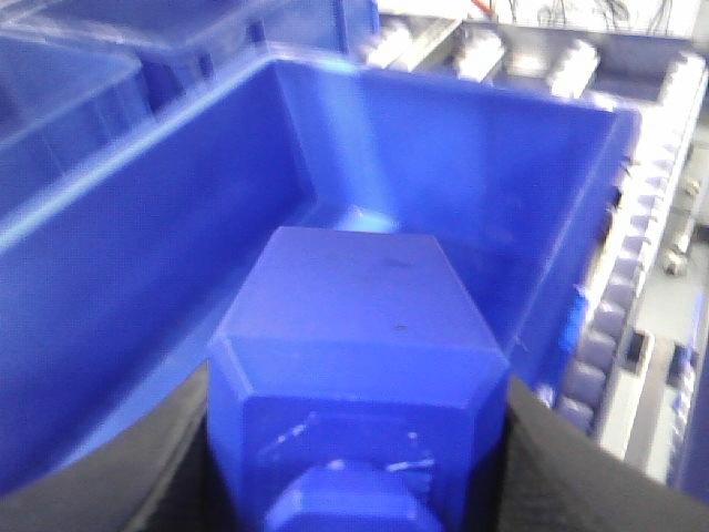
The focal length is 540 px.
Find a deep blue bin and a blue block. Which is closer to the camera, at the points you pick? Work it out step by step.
Deep blue bin: at (146, 28), depth ≈ 92.6 cm
Blue block: at (358, 354), depth ≈ 8.5 cm
Depths: 8.5 < 92.6
Closer: blue block
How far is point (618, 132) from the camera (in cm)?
38.8
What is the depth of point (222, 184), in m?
0.520
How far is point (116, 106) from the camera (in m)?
0.580
